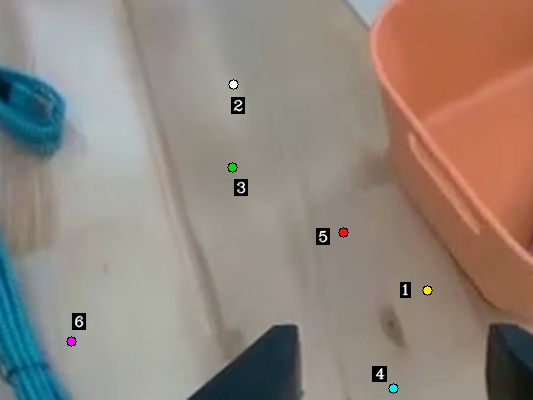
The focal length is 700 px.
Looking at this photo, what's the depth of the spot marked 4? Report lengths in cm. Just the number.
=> 27.6
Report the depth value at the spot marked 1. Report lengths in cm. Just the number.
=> 29.6
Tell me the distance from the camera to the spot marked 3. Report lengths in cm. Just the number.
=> 33.9
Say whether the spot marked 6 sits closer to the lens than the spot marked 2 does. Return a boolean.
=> True
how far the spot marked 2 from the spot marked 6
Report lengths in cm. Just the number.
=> 14.9
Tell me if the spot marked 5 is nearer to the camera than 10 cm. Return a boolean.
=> False
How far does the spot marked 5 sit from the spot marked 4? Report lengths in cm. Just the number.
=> 7.5
